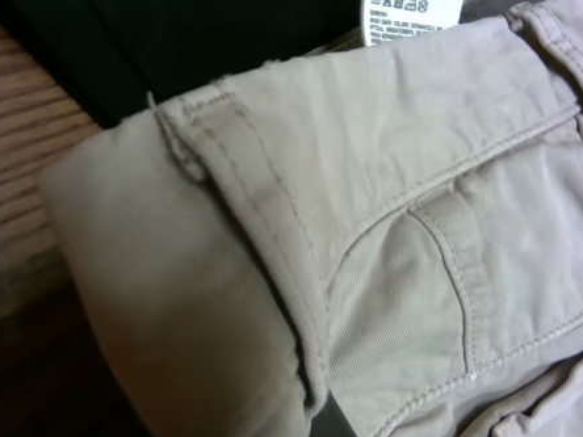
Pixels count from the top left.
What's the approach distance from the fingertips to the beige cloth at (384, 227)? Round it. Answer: 4 centimeters
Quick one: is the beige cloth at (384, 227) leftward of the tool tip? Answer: no
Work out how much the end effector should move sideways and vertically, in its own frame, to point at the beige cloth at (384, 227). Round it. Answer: 3 centimeters right / 2 centimeters up
